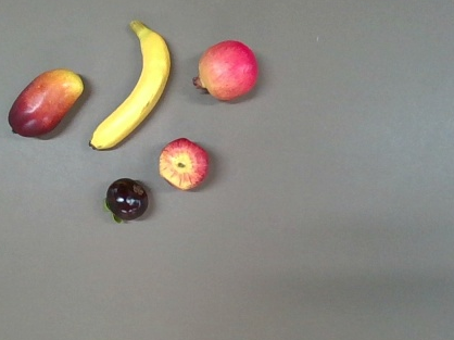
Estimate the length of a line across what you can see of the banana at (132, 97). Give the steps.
Actual size ~ 16.6 cm
Opposite edges: (117, 145), (155, 31)
Size in pixels = sqrt((155 - 117)**2 + (145 - 31)**2) = 120 px
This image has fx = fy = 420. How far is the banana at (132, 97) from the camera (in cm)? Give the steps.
Depth = focal length * actual size / size in pixels = 420 * 16.6 / 120 = 58.1 cm
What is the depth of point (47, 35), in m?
0.62
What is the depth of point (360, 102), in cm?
59.0
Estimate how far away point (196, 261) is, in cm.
64.0
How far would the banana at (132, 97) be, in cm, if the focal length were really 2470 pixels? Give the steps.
Depth = focal length * actual size / size in pixels = 2470 * 16.6 / 120 = 341.7 cm
